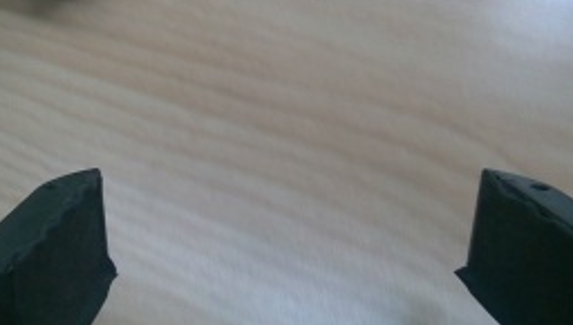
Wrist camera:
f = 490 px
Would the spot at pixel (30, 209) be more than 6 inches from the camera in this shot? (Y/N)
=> N
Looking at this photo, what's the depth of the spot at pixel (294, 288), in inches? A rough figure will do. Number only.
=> 5
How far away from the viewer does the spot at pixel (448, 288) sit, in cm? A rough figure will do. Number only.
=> 12
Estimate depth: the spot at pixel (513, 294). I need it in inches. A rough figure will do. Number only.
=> 3
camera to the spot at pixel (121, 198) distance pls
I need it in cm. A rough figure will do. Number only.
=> 14
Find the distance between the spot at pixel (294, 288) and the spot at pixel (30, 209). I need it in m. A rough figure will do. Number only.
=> 0.07
